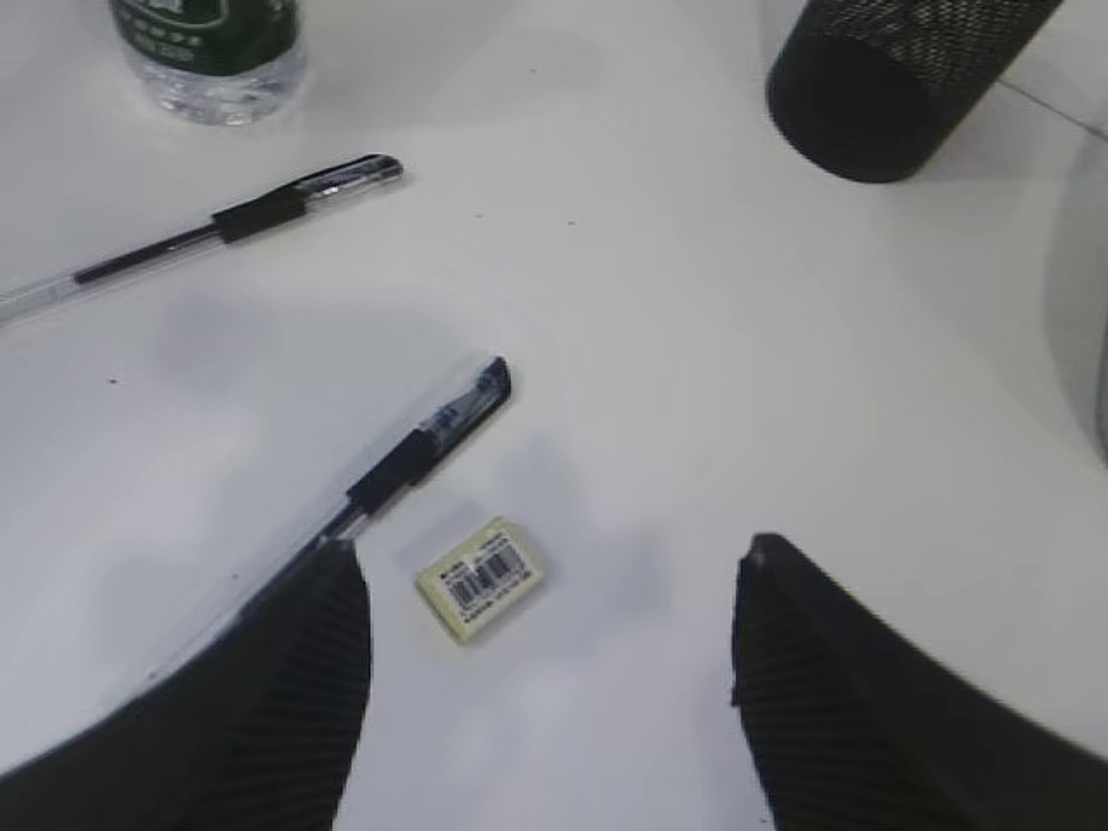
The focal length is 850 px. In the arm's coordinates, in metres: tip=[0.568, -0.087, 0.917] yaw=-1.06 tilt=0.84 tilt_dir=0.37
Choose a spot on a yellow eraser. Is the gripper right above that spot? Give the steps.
Yellow eraser: at (494, 570)
Where the gripper would land: (465, 655)
Gap right in the image ≈ 0.006 m
Gap up in the image ≈ 0.022 m
Image right, in the arm's axes = (cos(yaw), sin(yaw)) = (cos(-1.06), sin(-1.06)) = (0.489, -0.872)
Image up, in the arm's axes = (-sin(yaw), cos(yaw)) = (0.872, 0.489)
Move = gap right * image right + gap up * image up = 0.006 * (0.489, -0.872) + 0.022 * (0.872, 0.489) = (0.022, 0.006) m
New position = tip + move = (0.568, -0.087) + (0.022, 0.006) = (0.590, -0.081) m
Length of the move = sqrt(0.022^2 + 0.006^2) = 0.023 m
Lined up (within 0.02 m)? 0.023 >= 0.02, so no
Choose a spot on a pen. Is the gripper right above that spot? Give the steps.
Pen: at (283, 206)
Where the gripper would land: (465, 655)
Gap right in the image ≈ -0.067 m
Gap up in the image ≈ 0.146 m
Image right, in the arm's axes = (cos(yaw), sin(yaw)) = (cos(-1.06), sin(-1.06)) = (0.489, -0.872)
Image up, in the arm's axes = (-sin(yaw), cos(yaw)) = (0.872, 0.489)
Move = gap right * image right + gap up * image up = -0.067 * (0.489, -0.872) + 0.146 * (0.872, 0.489) = (0.095, 0.130) m
New position = tip + move = (0.568, -0.087) + (0.095, 0.130) = (0.663, 0.043) m
Length of the move = sqrt(0.095^2 + 0.130^2) = 0.161 m
Lined up (within 0.02 m)? 0.161 >= 0.02, so no
